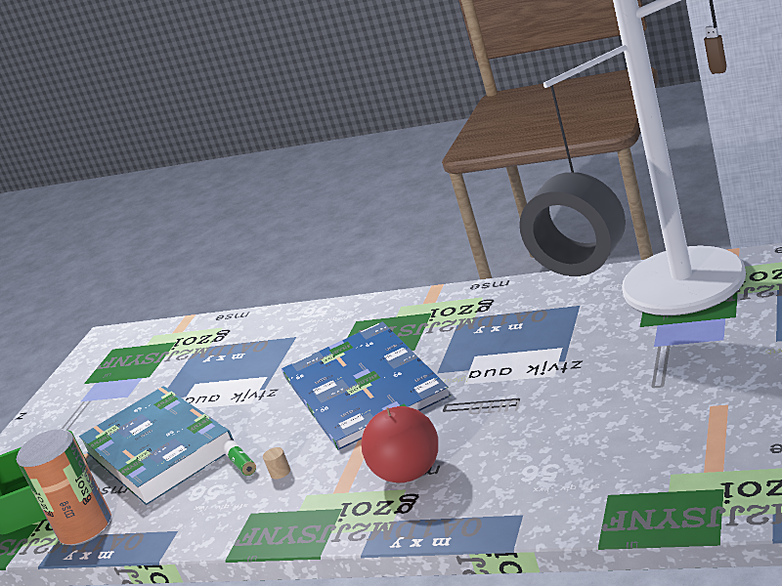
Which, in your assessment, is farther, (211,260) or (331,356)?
(211,260)

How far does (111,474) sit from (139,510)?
0.105 m

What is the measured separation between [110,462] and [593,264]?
625 millimetres

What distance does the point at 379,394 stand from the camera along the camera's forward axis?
1.468m

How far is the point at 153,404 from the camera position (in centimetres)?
157.8

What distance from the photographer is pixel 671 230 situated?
1.465 metres

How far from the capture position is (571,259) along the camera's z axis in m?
1.401

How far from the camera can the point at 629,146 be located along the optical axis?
255.9cm

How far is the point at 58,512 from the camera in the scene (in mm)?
1370

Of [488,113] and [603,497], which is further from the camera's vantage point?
[488,113]

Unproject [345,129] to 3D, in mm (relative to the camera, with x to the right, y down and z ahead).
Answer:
(-166, -597, 4454)

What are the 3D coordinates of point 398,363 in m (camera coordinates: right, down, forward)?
(0.009, 0.088, 1.518)

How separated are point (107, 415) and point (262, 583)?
817mm

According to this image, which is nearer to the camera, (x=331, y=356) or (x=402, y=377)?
(x=402, y=377)

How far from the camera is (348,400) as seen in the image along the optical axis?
4.838 feet

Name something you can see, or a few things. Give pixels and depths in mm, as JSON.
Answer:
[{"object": "cylinder", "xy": [277, 463], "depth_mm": 1386}, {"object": "can", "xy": [64, 486], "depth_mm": 1358}]

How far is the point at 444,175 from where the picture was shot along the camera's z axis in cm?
388.5

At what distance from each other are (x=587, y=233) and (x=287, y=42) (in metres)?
1.593
